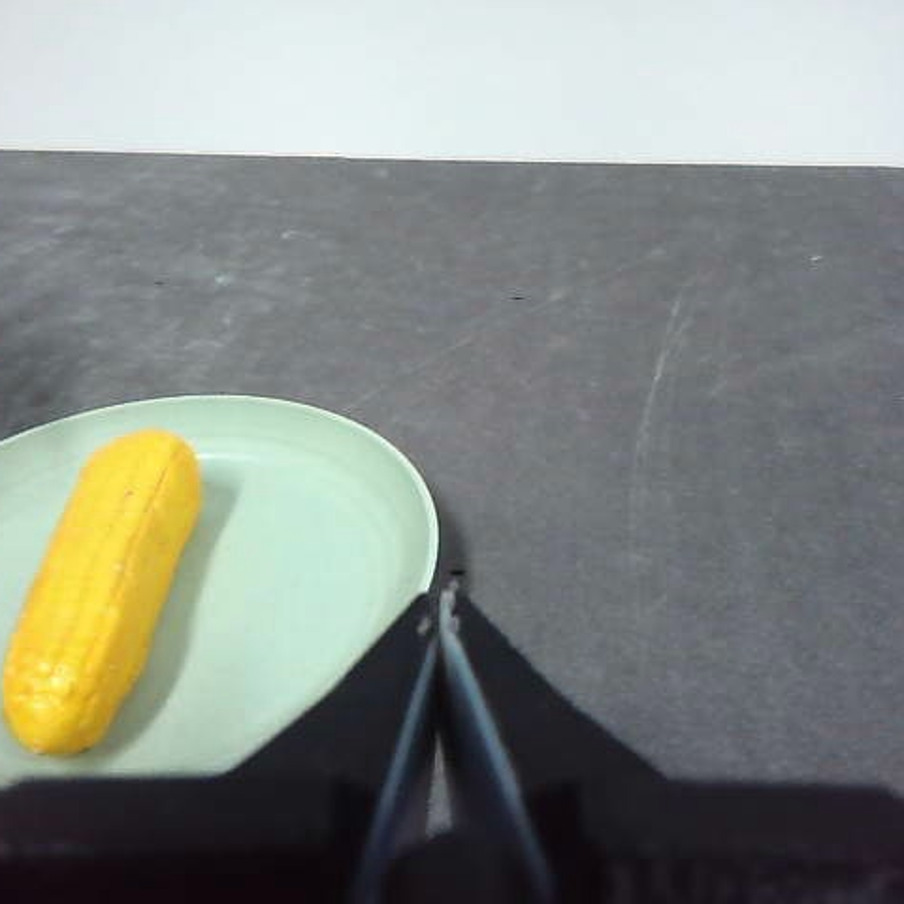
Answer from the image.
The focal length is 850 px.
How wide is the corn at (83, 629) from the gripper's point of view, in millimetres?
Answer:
~38 millimetres
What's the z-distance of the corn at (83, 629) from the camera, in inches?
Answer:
~9.6 inches
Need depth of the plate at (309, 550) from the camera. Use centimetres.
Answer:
~31.8 centimetres
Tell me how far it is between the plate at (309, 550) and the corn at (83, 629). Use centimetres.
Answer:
~9.3 centimetres
